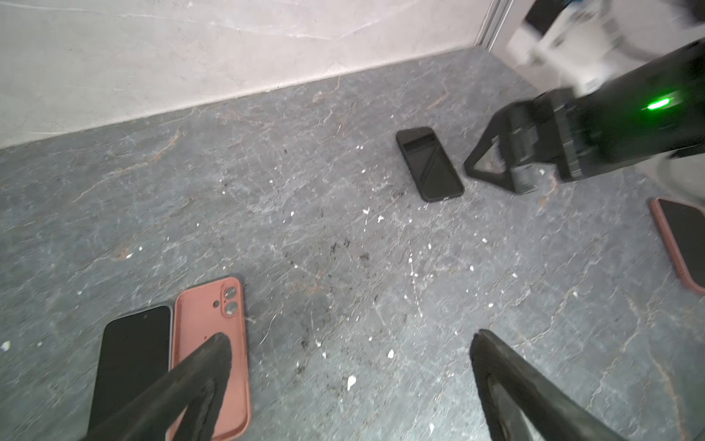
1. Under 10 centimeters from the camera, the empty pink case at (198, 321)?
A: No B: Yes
A
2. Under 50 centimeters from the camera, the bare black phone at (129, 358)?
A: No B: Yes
B
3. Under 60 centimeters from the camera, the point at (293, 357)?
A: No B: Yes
B
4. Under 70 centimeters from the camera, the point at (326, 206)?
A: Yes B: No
A
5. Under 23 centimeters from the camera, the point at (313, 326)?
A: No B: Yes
A
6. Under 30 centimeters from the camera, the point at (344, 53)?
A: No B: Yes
A
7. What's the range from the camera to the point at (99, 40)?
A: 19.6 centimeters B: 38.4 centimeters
B
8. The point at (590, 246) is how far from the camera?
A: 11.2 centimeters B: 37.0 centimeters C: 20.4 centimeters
B
